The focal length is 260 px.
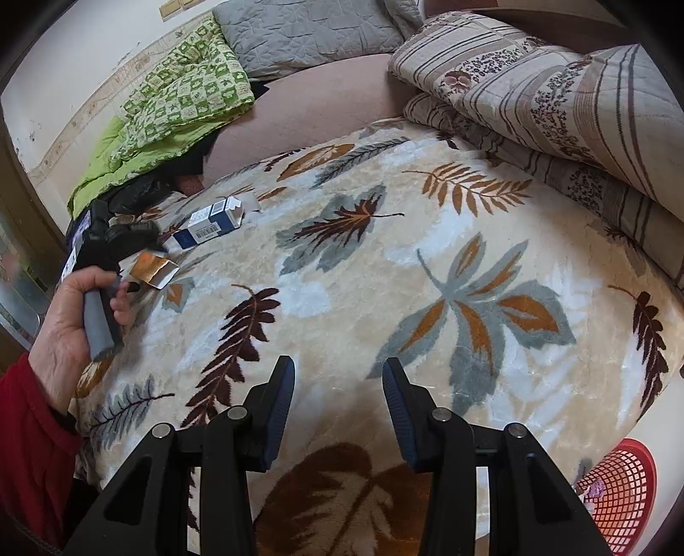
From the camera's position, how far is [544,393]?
0.120 meters

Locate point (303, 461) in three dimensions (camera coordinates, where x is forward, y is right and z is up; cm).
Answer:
(13.7, -2.1, -10.1)

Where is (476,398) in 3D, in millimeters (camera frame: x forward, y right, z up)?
(135, 85, -62)

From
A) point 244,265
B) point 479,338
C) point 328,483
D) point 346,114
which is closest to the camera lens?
point 328,483

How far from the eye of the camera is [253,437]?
0.223 ft

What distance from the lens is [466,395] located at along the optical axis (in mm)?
138

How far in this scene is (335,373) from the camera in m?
0.171

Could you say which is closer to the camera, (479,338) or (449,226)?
(479,338)

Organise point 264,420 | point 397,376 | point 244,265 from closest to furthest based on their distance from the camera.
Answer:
point 264,420
point 397,376
point 244,265

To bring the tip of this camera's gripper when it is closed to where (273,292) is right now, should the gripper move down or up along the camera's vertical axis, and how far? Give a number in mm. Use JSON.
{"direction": "up", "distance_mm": 40}

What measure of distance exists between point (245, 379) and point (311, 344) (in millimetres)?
58

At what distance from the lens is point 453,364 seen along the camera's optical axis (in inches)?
6.04

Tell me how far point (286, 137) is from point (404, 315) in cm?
56.7

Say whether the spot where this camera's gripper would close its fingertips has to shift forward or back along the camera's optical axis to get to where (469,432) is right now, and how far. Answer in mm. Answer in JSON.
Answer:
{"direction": "back", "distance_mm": 64}

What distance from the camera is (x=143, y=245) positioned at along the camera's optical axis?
267 millimetres

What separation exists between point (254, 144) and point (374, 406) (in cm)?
63.7

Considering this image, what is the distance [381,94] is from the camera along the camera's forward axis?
50.1 centimetres

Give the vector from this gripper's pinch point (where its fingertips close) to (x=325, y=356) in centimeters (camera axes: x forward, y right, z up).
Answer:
(5.3, -0.9, -0.6)

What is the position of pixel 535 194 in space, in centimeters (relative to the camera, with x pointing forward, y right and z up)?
(23.7, 24.4, 12.5)

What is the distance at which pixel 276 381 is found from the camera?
9.6cm

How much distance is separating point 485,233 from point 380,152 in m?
0.264

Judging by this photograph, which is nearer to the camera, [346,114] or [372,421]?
[372,421]

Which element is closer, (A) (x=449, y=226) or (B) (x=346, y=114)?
(A) (x=449, y=226)

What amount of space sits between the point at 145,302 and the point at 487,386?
0.403 metres

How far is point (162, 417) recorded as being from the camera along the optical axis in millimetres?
172

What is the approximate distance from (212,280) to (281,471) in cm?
22.9

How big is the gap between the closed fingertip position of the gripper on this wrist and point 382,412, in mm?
46
